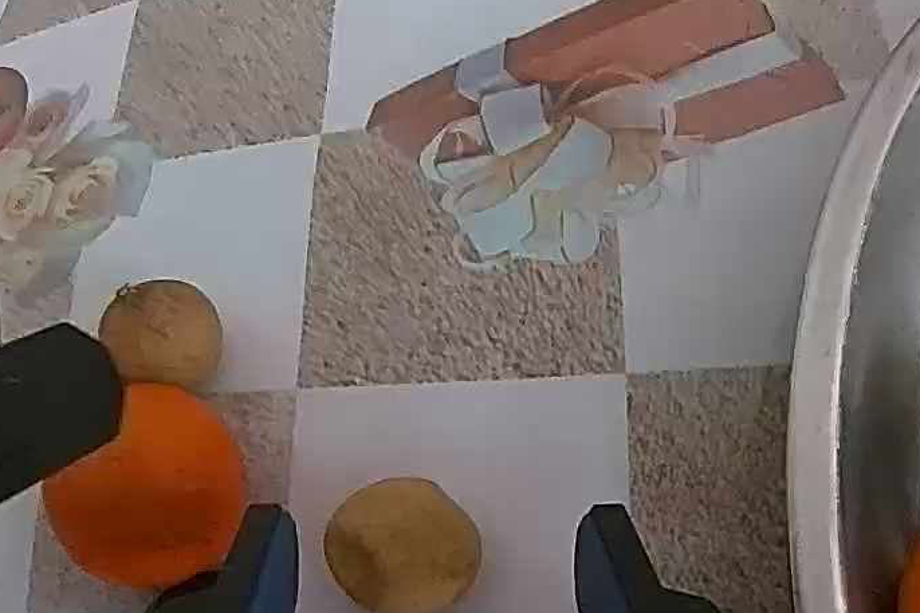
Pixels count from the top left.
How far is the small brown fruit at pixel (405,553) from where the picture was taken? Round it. About 5 inches from the camera.
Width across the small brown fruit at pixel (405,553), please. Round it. The small brown fruit at pixel (405,553): about 1 inch.
